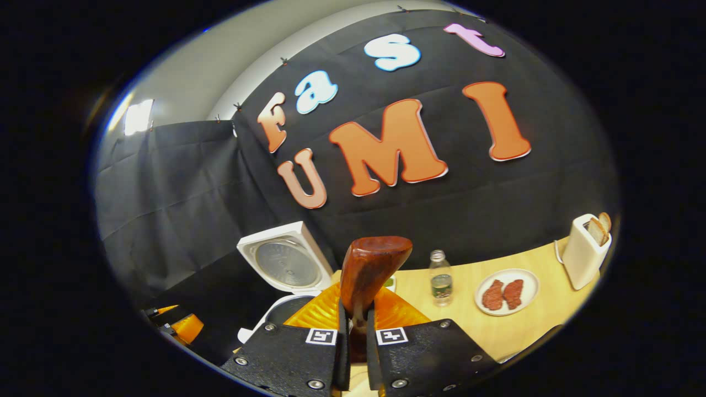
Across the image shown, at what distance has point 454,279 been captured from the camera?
46.9 cm

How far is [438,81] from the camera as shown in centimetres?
37.3

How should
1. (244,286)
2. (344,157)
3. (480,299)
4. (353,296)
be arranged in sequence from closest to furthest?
(353,296) → (480,299) → (344,157) → (244,286)

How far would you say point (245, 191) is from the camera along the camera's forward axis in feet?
3.363

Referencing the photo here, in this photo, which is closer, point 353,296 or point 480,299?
point 353,296

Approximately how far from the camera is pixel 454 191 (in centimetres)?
48.6

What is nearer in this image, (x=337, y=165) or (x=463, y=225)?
(x=463, y=225)

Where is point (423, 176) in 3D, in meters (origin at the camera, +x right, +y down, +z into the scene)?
(0.217, -0.095, 0.518)

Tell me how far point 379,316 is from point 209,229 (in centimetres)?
112.0

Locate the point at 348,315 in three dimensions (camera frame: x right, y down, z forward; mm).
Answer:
(-4, 81, 92)

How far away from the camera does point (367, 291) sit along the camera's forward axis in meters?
0.086

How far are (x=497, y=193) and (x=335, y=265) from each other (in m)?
0.872

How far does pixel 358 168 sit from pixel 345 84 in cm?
37.0

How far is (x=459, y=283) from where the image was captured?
434 mm

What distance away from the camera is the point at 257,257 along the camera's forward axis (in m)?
0.404

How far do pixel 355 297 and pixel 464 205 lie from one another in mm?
530

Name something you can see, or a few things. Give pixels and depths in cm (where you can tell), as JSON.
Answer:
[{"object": "white toaster", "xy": [585, 251]}, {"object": "dark brown wooden spoon", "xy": [366, 276], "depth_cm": 8.0}, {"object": "white plate", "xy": [507, 292]}]

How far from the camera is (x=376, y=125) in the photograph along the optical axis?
0.527 meters
